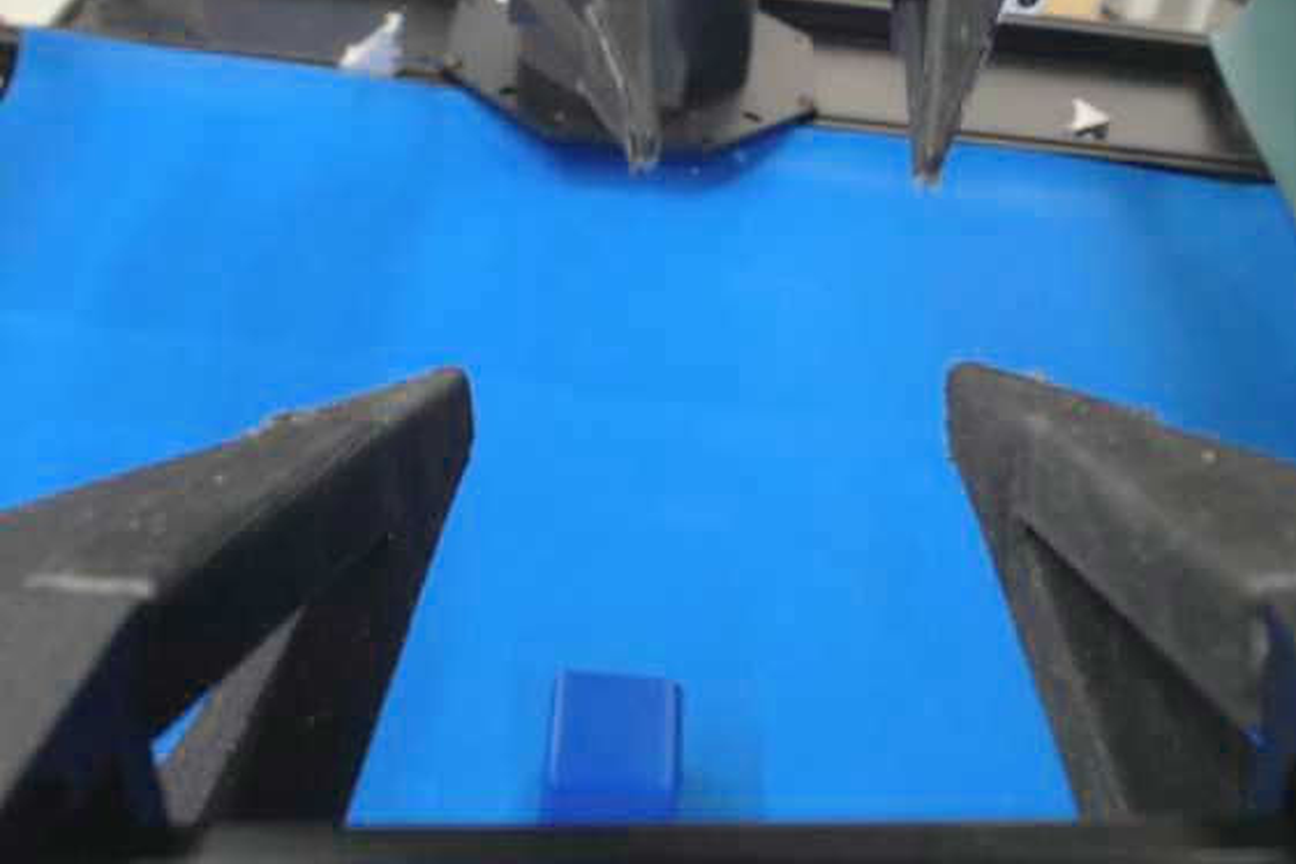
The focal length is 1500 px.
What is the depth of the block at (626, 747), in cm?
41.4
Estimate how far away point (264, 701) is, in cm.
11.1
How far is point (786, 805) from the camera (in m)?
0.461
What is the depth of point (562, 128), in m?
0.741
